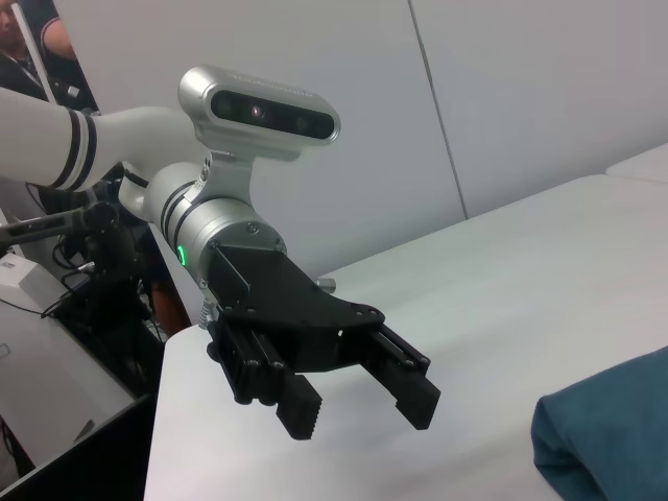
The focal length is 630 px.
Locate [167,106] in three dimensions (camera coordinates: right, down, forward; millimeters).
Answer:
(-206, -174, 759)

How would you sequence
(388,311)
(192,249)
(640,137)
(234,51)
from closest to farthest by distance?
(192,249), (388,311), (234,51), (640,137)

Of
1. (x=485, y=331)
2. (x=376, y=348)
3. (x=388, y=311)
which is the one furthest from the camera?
(x=388, y=311)

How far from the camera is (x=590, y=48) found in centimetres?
85.4

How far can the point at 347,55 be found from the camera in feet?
2.629

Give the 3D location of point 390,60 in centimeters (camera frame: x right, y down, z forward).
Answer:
(6.5, -24.8, 81.3)

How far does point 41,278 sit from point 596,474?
5.934ft

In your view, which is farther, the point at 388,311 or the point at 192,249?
the point at 388,311

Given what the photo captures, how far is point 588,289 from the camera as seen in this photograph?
530 mm

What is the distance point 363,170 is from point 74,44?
14.74 inches

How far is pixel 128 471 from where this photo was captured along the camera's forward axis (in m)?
0.608

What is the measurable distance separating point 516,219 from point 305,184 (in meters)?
0.270

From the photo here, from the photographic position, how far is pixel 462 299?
0.595 m

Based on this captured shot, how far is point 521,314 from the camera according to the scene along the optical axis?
0.526 meters

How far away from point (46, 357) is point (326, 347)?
5.452 feet

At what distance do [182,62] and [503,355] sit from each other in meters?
0.518

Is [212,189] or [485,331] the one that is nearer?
[212,189]

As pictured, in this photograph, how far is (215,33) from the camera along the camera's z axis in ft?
2.484

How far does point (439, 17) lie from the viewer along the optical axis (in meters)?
0.811

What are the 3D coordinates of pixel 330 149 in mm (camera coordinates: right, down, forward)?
(-12, -134, 821)

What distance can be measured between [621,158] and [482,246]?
1.060ft

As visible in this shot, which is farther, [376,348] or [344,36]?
[344,36]

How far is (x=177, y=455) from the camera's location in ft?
1.608
